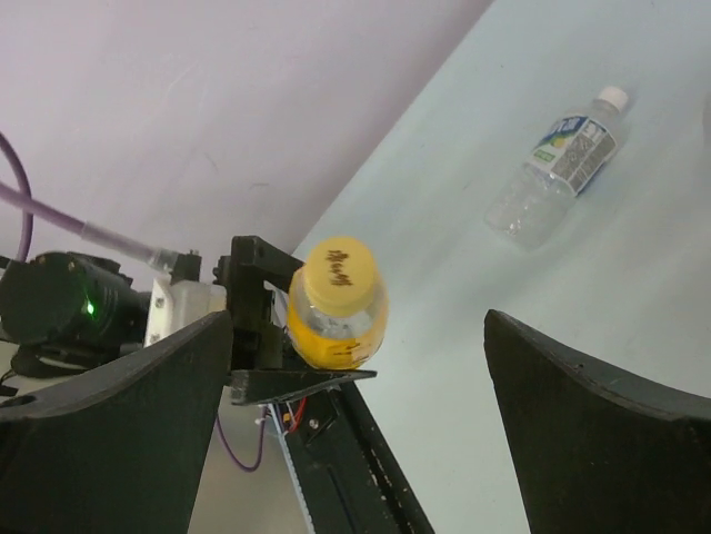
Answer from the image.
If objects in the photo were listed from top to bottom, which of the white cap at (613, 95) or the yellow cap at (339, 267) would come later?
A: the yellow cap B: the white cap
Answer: A
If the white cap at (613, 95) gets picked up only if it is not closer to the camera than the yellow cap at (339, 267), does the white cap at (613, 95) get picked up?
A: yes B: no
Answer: A
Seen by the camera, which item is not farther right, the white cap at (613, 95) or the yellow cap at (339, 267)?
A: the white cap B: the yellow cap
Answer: B
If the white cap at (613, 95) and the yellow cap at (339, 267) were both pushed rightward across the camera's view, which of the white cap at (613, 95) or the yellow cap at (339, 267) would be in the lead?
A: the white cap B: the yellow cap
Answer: A
